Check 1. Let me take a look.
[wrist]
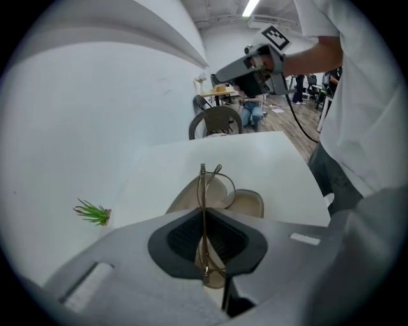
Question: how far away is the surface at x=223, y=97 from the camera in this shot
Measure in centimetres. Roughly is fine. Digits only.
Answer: 316

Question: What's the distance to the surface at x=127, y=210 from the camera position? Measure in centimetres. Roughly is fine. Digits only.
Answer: 23

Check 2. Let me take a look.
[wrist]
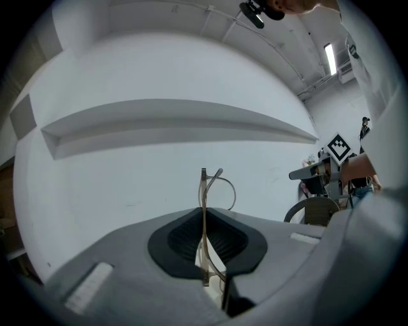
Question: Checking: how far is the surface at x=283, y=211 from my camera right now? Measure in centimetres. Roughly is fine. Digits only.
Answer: 75

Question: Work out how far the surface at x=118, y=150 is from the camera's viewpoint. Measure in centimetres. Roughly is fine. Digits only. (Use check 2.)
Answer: 41

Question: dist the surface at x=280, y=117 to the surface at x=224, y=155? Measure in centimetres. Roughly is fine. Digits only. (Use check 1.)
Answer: 226

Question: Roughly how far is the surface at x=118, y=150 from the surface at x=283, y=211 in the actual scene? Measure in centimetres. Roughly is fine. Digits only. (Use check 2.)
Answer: 143

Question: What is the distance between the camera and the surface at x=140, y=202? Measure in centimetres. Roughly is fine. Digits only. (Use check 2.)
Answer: 40

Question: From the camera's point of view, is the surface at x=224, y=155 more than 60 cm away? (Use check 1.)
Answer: No

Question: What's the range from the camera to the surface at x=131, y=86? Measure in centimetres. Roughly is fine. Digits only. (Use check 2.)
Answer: 33

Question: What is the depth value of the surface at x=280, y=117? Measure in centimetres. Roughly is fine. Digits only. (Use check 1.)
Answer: 163

